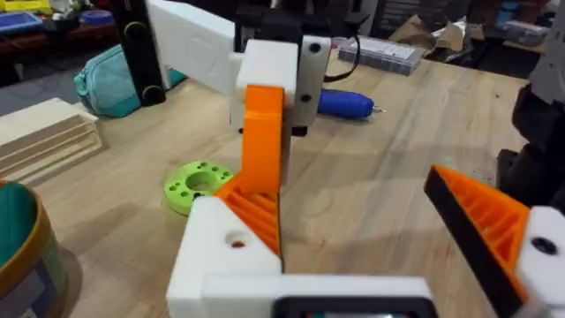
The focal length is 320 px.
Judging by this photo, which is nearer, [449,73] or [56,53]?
[449,73]

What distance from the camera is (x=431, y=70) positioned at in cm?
82.1

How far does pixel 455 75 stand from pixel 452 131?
11.72 inches

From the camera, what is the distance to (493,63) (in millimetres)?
1511

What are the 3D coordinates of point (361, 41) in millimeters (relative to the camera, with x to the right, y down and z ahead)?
(221, -326, 871)

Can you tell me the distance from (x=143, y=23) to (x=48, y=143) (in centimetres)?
27.6

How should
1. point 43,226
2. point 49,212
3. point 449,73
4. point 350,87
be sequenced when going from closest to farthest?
1. point 43,226
2. point 49,212
3. point 350,87
4. point 449,73

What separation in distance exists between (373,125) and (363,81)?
7.73 inches

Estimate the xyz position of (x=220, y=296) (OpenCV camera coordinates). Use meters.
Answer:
(-0.016, 0.036, 0.086)

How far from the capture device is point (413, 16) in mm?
1472

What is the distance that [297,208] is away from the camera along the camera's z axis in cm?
40.8

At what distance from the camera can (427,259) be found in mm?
358

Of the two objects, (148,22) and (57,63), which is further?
(57,63)

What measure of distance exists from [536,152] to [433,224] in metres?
0.150

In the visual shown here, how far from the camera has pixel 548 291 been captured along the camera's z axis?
0.096 meters

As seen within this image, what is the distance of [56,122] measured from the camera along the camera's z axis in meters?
0.445

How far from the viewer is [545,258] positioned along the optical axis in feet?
0.341

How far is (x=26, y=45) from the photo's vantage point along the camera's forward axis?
114.8 centimetres

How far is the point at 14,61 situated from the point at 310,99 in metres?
1.438

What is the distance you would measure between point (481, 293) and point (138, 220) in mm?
381

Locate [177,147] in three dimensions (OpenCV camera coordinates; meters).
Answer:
(-0.160, -0.024, 0.499)

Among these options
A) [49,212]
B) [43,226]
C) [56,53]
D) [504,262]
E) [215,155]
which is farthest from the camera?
[56,53]

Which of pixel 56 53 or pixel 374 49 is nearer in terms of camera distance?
pixel 374 49
